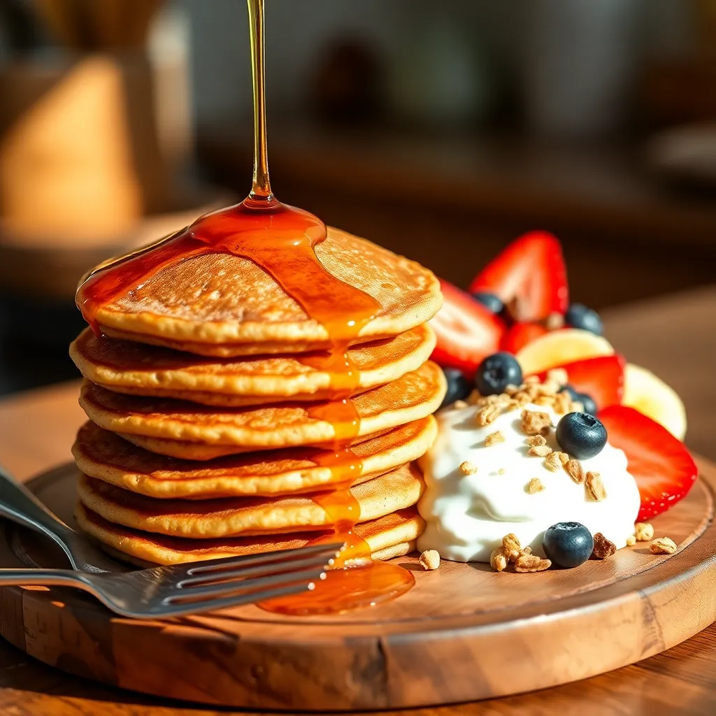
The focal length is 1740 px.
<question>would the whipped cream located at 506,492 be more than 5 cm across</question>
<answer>yes</answer>
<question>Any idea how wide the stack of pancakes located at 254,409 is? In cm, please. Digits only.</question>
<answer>10.7</answer>
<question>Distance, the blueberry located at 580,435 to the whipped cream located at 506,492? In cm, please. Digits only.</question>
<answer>2.9</answer>
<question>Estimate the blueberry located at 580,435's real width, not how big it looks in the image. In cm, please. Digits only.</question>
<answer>1.6</answer>
